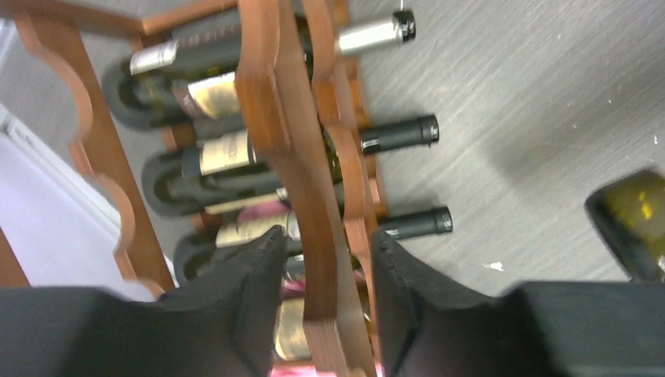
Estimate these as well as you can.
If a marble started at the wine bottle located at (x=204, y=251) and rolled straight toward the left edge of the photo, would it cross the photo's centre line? no
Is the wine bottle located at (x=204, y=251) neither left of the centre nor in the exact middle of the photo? no
